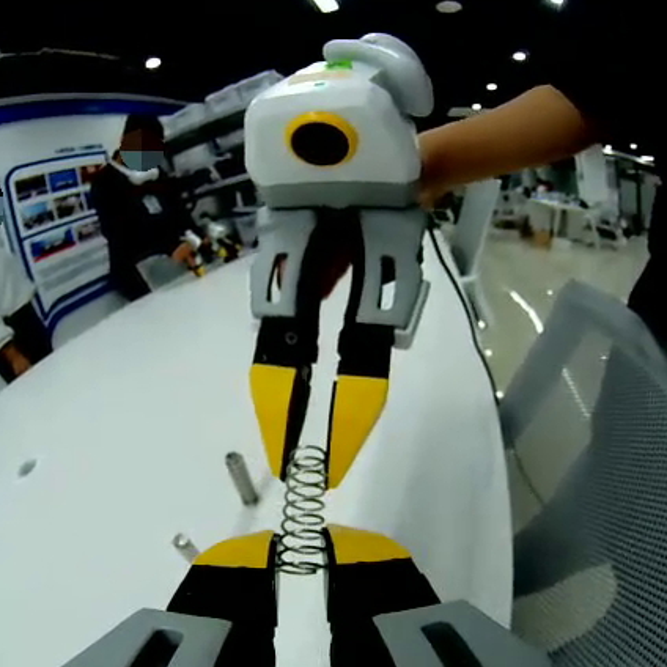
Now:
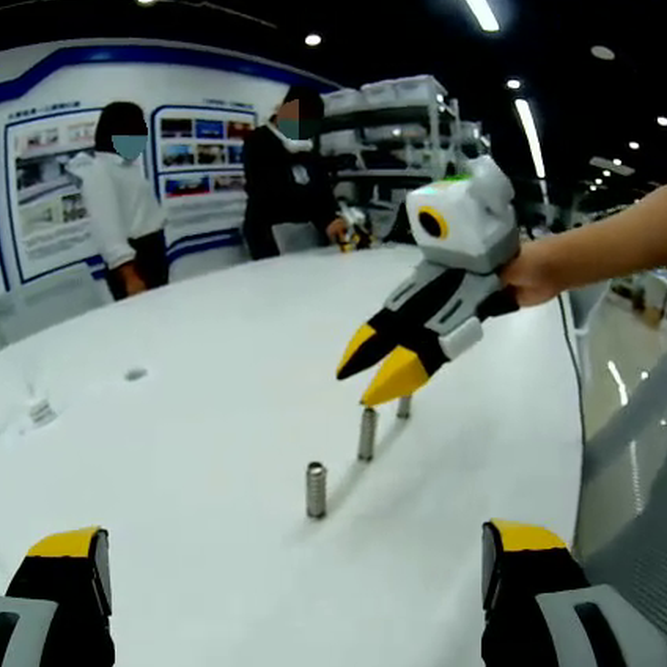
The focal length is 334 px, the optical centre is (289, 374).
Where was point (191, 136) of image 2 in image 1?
[46, 191]
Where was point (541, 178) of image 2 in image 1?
hidden
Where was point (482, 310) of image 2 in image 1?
moved
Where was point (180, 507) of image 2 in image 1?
[92, 603]
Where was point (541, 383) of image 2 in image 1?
[435, 350]
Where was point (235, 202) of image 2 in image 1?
[101, 248]
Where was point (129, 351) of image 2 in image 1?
[20, 443]
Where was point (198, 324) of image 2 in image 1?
[77, 394]
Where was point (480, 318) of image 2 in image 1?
moved
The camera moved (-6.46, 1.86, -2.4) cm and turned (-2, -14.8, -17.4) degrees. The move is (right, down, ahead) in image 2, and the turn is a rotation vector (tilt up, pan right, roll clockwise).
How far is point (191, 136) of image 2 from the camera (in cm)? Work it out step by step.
Same point in image 1: (46, 191)
Lens distortion: too large to triangulate
Depth ~ 191.8 cm
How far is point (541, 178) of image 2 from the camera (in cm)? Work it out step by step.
Same point in image 1: hidden, so can't triangulate
Depth ~ 285.6 cm
